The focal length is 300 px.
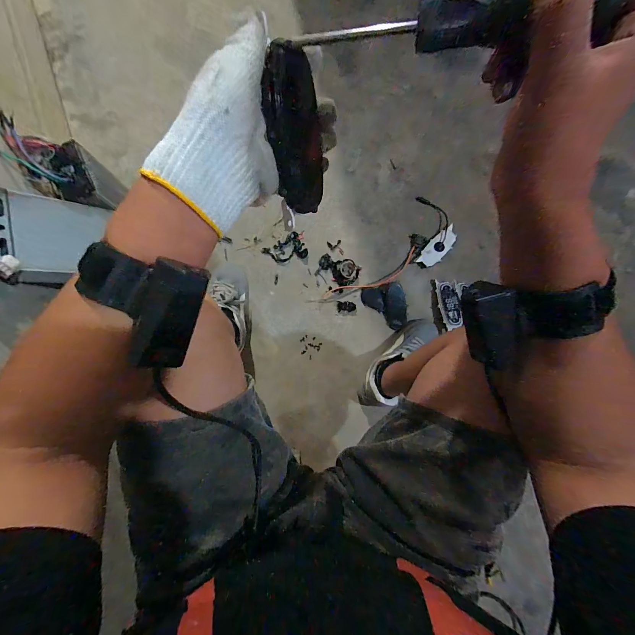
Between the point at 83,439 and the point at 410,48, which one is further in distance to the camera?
the point at 410,48

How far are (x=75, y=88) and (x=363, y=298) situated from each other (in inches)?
37.86

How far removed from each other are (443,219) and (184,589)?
908mm

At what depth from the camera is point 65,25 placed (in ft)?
2.70

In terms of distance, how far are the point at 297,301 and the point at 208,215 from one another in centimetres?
58.7

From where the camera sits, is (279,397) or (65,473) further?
(279,397)

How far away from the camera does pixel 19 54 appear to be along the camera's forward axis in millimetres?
678

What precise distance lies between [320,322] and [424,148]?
603 mm

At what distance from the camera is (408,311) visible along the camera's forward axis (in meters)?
0.80

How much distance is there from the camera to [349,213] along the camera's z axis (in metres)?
0.82

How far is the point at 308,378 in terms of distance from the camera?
78.0cm

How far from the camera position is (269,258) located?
80.2 centimetres

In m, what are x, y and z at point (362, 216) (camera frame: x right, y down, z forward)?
(0.126, -0.279, 0.820)

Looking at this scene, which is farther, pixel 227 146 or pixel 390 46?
pixel 390 46

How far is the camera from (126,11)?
803 mm

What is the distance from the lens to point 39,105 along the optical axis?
69.4 centimetres

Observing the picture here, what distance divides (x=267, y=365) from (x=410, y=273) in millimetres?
465

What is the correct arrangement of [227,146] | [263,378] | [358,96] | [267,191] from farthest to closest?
[358,96]
[263,378]
[267,191]
[227,146]

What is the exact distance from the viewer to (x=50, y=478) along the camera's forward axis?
0.20 meters

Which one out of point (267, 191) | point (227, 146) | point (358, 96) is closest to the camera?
point (227, 146)

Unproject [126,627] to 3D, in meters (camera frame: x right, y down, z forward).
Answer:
(-0.138, 0.224, 0.214)

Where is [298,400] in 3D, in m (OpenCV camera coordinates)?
(-0.050, 0.216, 0.772)

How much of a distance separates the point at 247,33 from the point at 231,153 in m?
0.09
